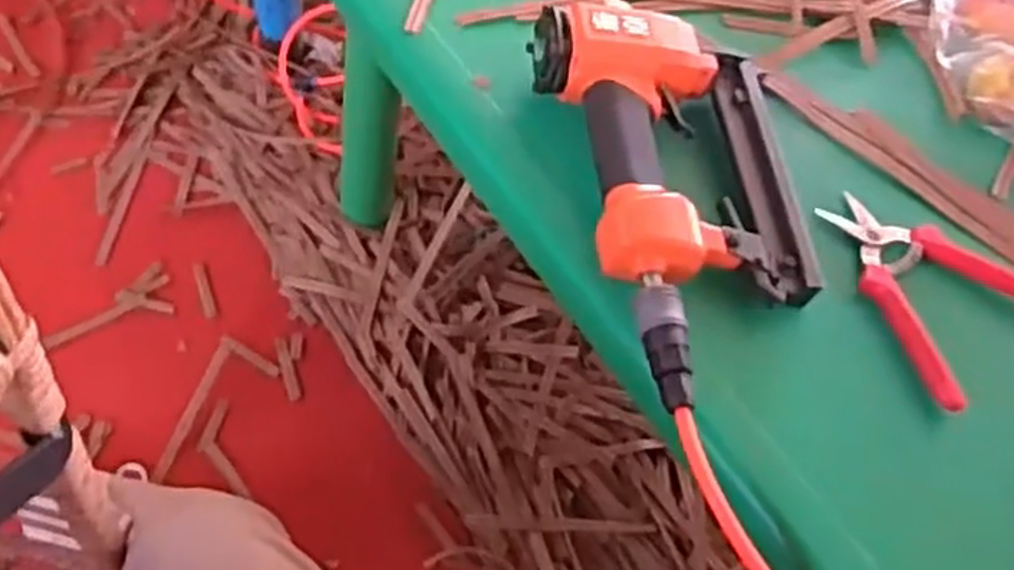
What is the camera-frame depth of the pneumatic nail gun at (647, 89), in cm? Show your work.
Opposite edges: (532, 68), (811, 243)
Real size parallel to the image plane ~ 21.3 cm
Size in the image = sqrt((811 - 532)**2 + (243 - 68)**2) = 329 px
Focal length ~ 970 px
Distance from the camera = focal length * real size / size in the image = 970 * 21.3 / 329 = 62.8 cm
